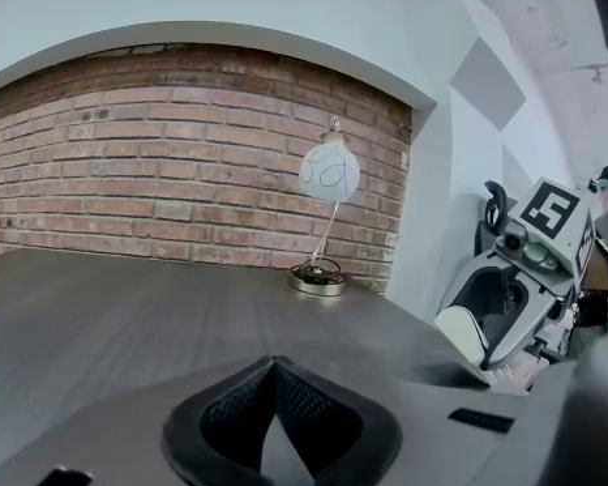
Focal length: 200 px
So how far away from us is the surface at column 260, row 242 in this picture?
Roughly 58.9 centimetres.
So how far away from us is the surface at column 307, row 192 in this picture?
Roughly 42.4 centimetres.
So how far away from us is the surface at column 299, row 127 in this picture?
Roughly 57.6 centimetres.
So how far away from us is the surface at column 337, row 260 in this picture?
Roughly 68.5 centimetres.
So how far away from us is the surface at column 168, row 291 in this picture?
Roughly 31.5 centimetres.
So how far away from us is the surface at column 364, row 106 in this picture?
Roughly 63.5 centimetres.
